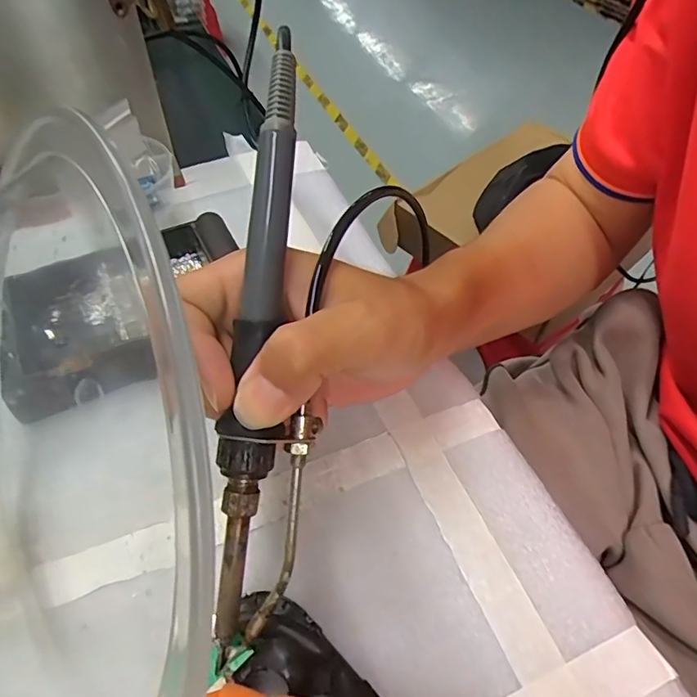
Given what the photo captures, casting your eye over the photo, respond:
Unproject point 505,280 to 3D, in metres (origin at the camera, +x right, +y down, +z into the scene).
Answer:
(0.084, -0.037, 0.281)

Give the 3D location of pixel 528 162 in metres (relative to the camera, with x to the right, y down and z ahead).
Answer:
(0.248, -0.256, 0.719)

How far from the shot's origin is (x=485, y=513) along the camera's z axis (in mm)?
227

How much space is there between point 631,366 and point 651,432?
0.05 metres

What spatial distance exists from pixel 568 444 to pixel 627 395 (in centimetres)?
5.5

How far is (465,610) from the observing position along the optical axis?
201 mm

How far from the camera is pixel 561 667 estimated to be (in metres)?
0.19

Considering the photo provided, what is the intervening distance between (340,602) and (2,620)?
12.5 centimetres

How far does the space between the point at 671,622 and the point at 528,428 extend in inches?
5.38

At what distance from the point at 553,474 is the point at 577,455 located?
22mm

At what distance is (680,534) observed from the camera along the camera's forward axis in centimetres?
32.3

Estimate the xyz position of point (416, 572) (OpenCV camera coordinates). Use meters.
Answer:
(0.028, 0.090, 0.211)

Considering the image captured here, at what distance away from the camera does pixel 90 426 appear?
24.3 cm

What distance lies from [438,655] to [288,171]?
0.600 ft

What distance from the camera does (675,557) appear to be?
12.62 inches

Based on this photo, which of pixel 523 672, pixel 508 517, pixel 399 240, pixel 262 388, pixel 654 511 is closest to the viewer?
pixel 262 388

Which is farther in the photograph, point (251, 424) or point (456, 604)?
point (456, 604)

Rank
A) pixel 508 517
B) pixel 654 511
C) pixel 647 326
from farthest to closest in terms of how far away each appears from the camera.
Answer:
1. pixel 647 326
2. pixel 654 511
3. pixel 508 517

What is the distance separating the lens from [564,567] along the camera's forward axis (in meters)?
0.21

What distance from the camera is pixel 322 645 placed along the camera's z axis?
0.19 meters

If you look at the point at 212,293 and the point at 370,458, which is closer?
the point at 212,293

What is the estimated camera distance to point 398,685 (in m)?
0.19

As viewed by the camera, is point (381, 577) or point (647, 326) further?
point (647, 326)
